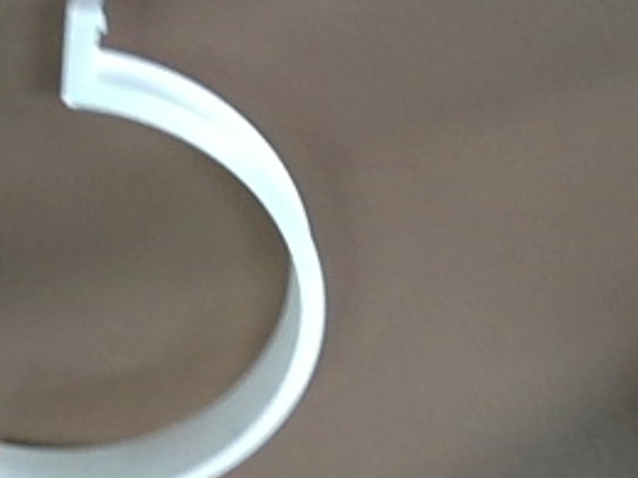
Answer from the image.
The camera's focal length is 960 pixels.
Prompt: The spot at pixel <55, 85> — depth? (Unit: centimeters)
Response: Approximately 26.4 centimeters.

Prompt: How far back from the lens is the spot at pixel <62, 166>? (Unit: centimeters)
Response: Approximately 27.8 centimeters.

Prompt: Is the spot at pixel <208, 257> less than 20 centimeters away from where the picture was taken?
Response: No.

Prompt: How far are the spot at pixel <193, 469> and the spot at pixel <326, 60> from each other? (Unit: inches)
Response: Approximately 5.7 inches.

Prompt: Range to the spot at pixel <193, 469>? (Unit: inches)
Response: Approximately 12.6 inches.

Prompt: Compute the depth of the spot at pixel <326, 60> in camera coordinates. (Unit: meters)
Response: Approximately 0.275 meters.

